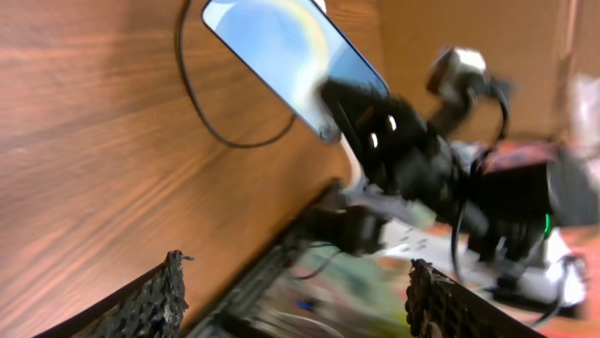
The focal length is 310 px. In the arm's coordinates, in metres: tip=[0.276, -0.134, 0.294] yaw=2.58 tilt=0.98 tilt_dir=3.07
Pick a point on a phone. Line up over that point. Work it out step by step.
Phone: at (279, 33)
Spot straight below the gripper: (35, 192)
Gap right in the picture ≈ 0.117 m
Gap up in the picture ≈ 0.135 m
Picture right, in the arm's axes = (cos(yaw), sin(yaw)) = (cos(2.58), sin(2.58)) = (-0.846, 0.533)
Picture up, in the arm's axes = (-sin(yaw), cos(yaw)) = (-0.533, -0.846)
Move = gap right · picture right + gap up · picture up = 0.117 · (-0.846, 0.533) + 0.135 · (-0.533, -0.846) = (-0.171, -0.052) m
Target = tip + move = (0.276, -0.134) + (-0.171, -0.052) = (0.105, -0.186) m
Distance to move = √((-0.171)² + (-0.052)²) = 0.179 m
Lined up before the move (within 0.02 m)? 0.179 ≥ 0.02, so no
